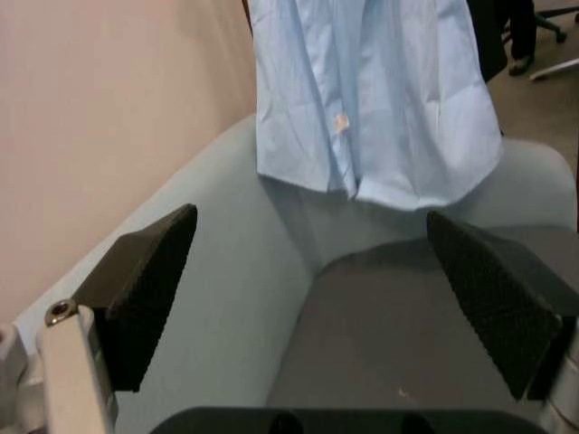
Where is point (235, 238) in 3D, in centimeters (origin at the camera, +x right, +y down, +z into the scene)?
(-10.5, 3.0, 61.1)

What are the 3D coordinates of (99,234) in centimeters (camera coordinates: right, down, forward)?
(-33.5, 2.1, 52.2)

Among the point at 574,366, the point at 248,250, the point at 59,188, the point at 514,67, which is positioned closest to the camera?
the point at 574,366

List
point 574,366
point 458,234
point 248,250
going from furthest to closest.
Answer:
point 248,250, point 458,234, point 574,366

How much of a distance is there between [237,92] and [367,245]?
19.03 inches

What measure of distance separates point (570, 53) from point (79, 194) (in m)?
2.926

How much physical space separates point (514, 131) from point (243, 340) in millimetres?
2000

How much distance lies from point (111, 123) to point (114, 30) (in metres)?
0.134

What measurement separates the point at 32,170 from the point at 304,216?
1.853 feet

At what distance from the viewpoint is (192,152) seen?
0.707 metres

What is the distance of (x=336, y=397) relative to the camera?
568 mm

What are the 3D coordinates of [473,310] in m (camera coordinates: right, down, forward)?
(0.063, 0.023, 0.098)

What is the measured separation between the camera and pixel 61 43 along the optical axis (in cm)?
47.3

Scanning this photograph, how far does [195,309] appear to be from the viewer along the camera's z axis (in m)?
0.508

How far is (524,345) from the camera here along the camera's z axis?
79 millimetres

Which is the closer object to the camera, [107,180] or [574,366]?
[574,366]

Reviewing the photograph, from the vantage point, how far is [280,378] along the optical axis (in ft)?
2.121

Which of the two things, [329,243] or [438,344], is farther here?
[329,243]

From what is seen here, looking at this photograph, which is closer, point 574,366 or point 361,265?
point 574,366

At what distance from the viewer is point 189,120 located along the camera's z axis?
0.701 meters

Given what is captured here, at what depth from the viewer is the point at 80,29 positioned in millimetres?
498

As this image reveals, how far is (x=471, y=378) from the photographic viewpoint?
0.487 metres

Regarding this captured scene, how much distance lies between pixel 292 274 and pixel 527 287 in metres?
0.690
